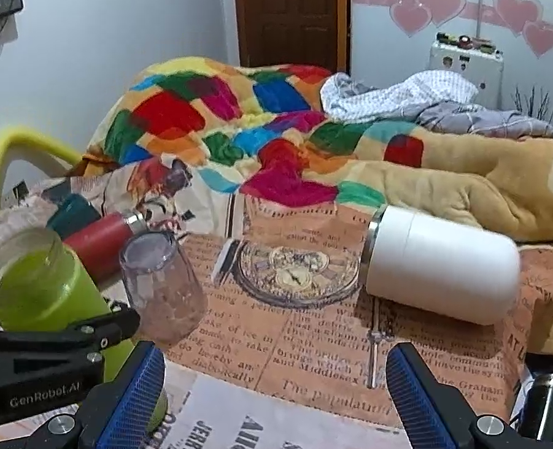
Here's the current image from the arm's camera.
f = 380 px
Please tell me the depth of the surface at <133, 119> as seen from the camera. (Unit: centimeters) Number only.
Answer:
82.1
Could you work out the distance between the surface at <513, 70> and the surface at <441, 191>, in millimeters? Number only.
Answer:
1670
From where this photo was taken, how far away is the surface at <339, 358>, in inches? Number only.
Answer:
12.2
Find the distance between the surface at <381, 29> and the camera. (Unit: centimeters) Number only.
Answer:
186.4
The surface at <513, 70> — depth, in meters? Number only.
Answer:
1.669
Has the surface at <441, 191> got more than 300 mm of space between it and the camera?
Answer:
Yes
